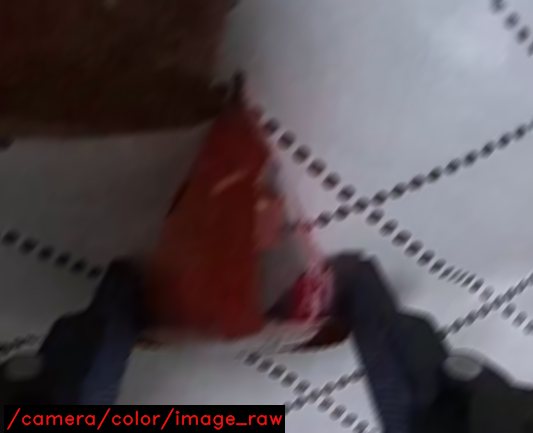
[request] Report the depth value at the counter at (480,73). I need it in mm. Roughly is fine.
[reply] 109
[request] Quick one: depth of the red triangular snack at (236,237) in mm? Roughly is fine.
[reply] 90
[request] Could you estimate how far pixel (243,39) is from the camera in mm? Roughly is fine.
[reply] 99
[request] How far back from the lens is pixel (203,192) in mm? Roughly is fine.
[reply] 92
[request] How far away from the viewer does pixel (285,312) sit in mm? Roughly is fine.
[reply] 95
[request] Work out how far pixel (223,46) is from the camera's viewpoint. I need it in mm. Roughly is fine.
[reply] 98
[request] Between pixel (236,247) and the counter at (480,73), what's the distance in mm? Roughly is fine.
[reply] 71
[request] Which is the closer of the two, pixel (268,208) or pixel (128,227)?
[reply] pixel (268,208)
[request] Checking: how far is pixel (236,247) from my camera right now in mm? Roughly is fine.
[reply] 90
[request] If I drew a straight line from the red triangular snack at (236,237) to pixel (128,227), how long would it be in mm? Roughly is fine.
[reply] 35
